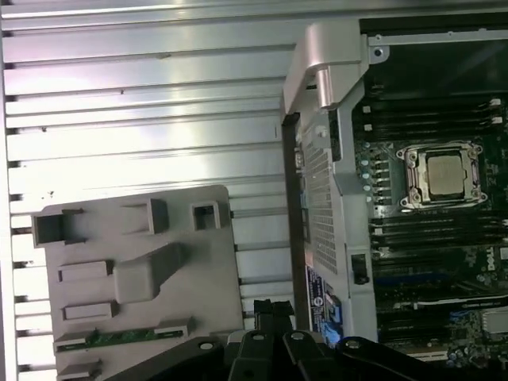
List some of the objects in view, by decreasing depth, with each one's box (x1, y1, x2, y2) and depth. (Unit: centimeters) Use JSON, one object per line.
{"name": "silver CPU processor", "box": [397, 141, 487, 210], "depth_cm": 35.4}
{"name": "green motherboard", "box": [353, 94, 508, 369], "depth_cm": 35.4}

